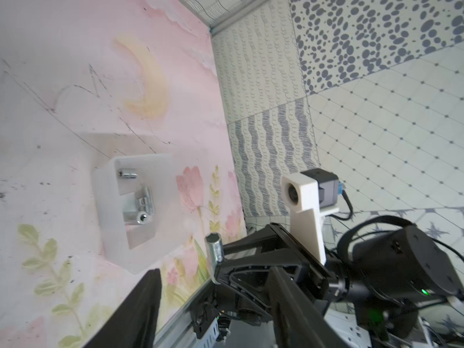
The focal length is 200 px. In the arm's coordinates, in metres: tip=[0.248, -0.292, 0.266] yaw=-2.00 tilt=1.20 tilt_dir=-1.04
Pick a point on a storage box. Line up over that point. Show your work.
Storage box: at (108, 217)
Going straight down, the gripper lands at: (36, 267)
Gap right in the image ≈ 0.052 m
Gap up in the image ≈ 0.059 m
Image right, in the arm's axes = (cos(yaw), sin(yaw)) = (cos(-2.00), sin(-2.00)) = (-0.416, -0.909)
Image up, in the arm's axes = (-sin(yaw), cos(yaw)) = (0.909, -0.416)
Move = gap right × image right + gap up × image up = 0.052 × (-0.416, -0.909) + 0.059 × (0.909, -0.416) = (0.032, -0.072) m
Target = tip + move = (0.248, -0.292) + (0.032, -0.072) = (0.280, -0.364) m
Distance to move = √(0.032² + (-0.072)²) = 0.079 m
Already lined up (within 0.02 m)? 0.079 ≥ 0.02, so no
